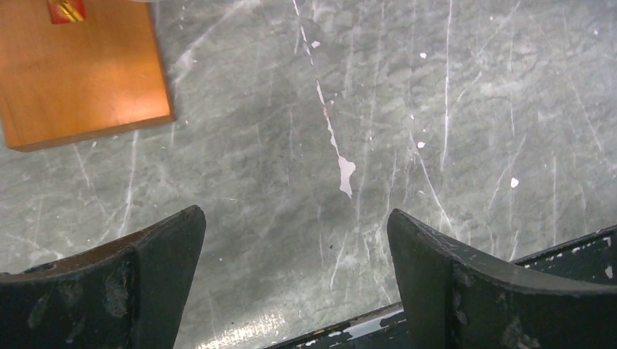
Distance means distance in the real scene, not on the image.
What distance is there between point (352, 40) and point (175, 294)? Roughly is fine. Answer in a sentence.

The segment joining point (352, 40) and point (175, 294) has a length of 0.28m.

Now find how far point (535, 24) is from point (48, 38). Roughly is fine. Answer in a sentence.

The vector from point (48, 38) to point (535, 24) has a length of 0.47m.

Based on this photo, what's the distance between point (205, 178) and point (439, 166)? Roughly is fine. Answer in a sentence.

As the crow flies, point (205, 178) to point (439, 166) is 0.22m.

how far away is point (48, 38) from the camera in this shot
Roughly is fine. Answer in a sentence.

Point (48, 38) appears at a camera distance of 0.25m.

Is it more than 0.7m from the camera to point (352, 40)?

Nope

